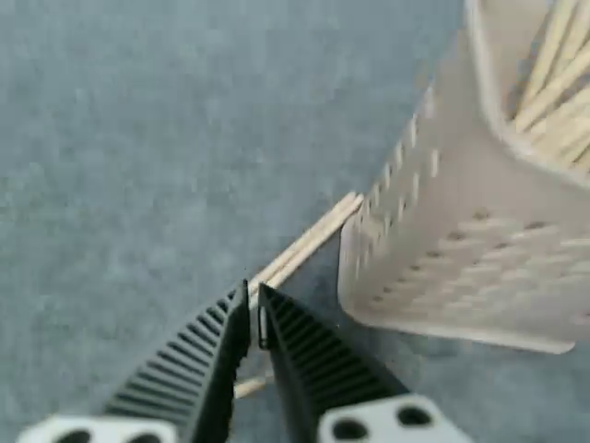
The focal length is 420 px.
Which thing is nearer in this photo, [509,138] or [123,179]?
[509,138]

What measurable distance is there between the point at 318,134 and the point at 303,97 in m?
0.035

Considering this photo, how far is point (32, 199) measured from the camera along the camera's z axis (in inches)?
9.52

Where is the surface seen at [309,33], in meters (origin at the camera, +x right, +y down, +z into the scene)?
(0.013, -0.155, 0.342)

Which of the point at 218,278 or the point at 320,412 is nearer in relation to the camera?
the point at 320,412

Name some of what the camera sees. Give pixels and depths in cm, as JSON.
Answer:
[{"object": "basket wall", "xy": [442, 259], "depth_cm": 14.8}, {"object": "single stick", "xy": [251, 386], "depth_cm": 20.8}]

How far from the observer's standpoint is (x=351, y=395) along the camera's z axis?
0.082 metres

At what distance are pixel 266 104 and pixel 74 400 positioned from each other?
0.214 meters

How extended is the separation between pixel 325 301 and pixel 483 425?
0.327ft

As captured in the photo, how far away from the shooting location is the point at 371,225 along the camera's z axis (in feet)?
0.644

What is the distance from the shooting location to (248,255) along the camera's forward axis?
24.2 cm

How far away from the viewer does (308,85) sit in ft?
1.028

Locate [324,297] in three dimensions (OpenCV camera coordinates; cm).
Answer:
(1.7, 4.2, 23.6)

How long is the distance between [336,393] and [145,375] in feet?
0.128

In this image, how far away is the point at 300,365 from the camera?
0.092 metres

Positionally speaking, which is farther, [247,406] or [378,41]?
[378,41]

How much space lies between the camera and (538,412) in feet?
0.709

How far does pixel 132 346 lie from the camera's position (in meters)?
0.211
